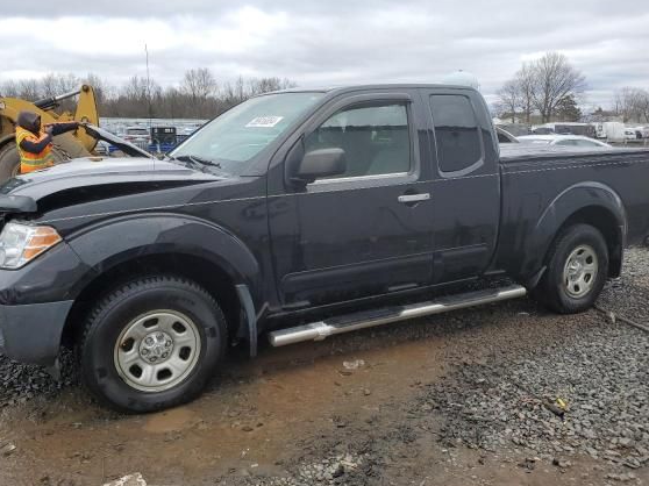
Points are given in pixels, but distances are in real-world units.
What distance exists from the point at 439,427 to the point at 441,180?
175 cm

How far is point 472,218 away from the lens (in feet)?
14.2

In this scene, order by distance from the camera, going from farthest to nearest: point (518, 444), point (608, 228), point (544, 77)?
point (544, 77)
point (608, 228)
point (518, 444)

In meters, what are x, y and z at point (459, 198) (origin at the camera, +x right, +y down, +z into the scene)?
(0.99, -0.33, 4.25)

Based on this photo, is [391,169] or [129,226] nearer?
[129,226]

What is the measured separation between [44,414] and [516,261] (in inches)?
141

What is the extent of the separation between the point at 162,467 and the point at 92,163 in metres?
2.06

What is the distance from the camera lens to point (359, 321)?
3.91 metres

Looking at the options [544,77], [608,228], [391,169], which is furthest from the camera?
[544,77]

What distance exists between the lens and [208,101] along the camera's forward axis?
54593 mm

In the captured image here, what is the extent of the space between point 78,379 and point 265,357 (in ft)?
4.19

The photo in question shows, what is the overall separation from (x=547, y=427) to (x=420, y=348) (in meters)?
1.29

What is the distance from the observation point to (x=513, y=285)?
189 inches

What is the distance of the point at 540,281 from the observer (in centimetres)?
501

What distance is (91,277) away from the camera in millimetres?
3086

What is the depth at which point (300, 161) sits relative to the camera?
3607mm

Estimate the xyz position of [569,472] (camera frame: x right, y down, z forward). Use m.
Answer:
(1.21, 1.14, 2.86)

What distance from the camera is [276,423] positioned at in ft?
10.9

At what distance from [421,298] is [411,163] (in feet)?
3.45

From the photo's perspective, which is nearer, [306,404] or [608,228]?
[306,404]

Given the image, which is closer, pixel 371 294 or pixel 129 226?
pixel 129 226

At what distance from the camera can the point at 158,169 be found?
11.8ft

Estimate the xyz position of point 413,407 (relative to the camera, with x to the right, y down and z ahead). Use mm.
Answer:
(543, 1005, 3512)
